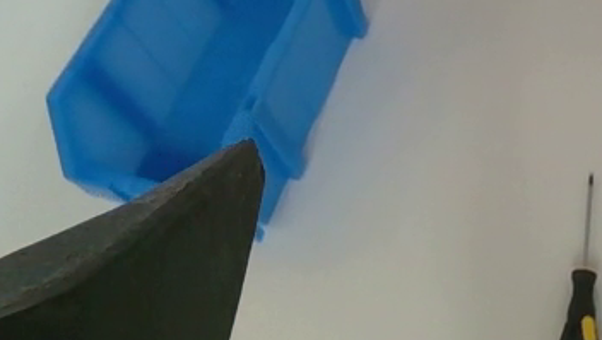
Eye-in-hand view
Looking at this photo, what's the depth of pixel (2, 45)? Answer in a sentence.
It's about 75.4cm away.
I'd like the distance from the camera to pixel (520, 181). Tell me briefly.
Roughly 53.4cm.
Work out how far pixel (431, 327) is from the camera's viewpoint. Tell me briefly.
Depth: 51.3cm.
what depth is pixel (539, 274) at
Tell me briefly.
50.2cm, roughly.
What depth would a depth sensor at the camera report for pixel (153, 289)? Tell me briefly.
Roughly 10.5cm from the viewpoint.
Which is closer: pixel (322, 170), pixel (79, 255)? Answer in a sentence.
Pixel (79, 255) is closer.
